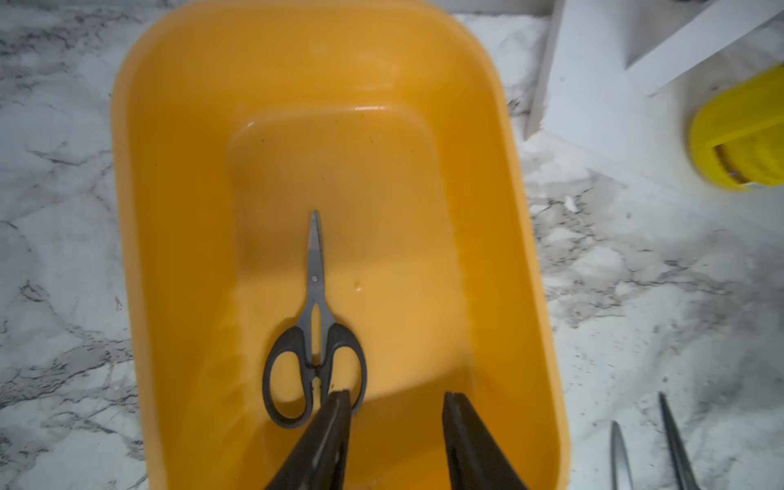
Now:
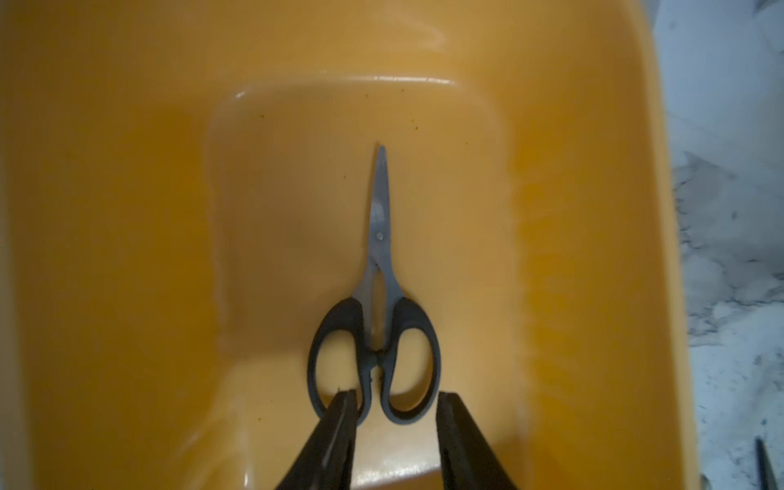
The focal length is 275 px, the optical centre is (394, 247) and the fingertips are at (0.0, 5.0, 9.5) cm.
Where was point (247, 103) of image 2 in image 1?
[254, 130]
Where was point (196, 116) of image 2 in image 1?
[220, 143]
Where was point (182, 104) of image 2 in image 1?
[212, 136]
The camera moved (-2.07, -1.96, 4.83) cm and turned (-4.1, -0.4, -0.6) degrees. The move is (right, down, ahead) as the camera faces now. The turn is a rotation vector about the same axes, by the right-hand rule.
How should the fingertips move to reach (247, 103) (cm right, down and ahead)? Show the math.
In image 1: (254, 130)
Lens distortion: small
Without the rotation = (254, 130) rotated by (4.1, 0.4, 0.6) degrees = (253, 105)
Shift in x = 253 - 247 = 6 px, too small to triangulate
Estimated depth ~ 12.1 cm
Right of the camera ~ -6.5 cm
Down from the camera ~ -6.0 cm
From the fingertips = (right, down, depth) - fingertips = (-6.5, -6.0, 12.1) - (0.0, 5.0, 9.5) = (-6.5, -11.0, 2.6) cm
Between the fingers? no
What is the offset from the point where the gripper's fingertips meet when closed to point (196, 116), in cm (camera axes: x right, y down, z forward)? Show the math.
In image 1: (220, 143)
Lens distortion: small
Without the rotation = (220, 143) rotated by (4.1, 0.4, 0.6) degrees = (219, 118)
Shift in x = 219 - 196 = 23 px
Pixels from centre = 219 - 394 = -175 px
Depth = (focal length * move right - pixels from centre * move ahead) / shift = (275 * (-2.07) - (-175) * 4.83) / 23 = (-569.25 - (-845.25)) / 23 = 276 / 23 = 12.0 cm
Right of the camera ~ -8.7 cm
Down from the camera ~ -5.4 cm
From the fingertips = (right, down, depth) - fingertips = (-8.7, -5.4, 12.0) - (0.0, 5.0, 9.5) = (-8.7, -10.4, 2.5) cm
Between the fingers? no
